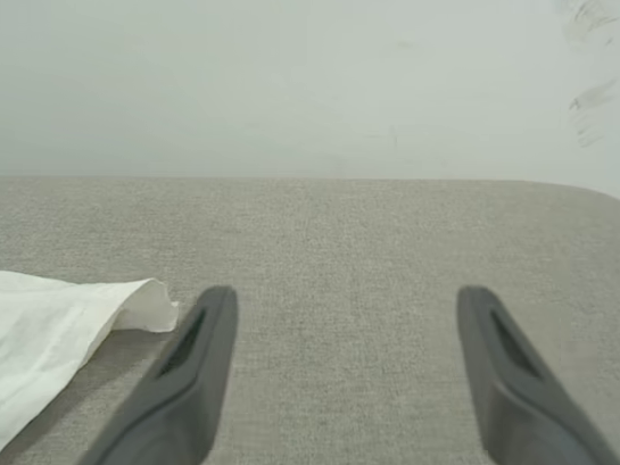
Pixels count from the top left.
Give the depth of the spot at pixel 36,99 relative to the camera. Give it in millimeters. The depth is 601 millimeters.
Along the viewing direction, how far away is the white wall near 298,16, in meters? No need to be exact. About 0.56 meters.
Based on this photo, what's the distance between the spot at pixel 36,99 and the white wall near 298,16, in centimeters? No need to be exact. Roughly 29 centimeters in a straight line.
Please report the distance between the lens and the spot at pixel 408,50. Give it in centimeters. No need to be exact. Maybe 57 centimeters.
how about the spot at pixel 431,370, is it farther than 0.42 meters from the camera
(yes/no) no
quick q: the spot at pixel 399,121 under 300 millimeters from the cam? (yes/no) no
